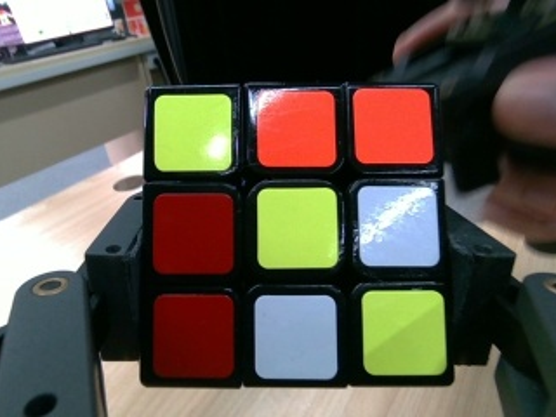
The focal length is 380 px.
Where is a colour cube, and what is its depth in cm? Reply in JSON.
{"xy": [297, 299], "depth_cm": 7.4}
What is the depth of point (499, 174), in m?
0.15
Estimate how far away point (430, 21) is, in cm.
17.3
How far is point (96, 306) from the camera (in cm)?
7.1
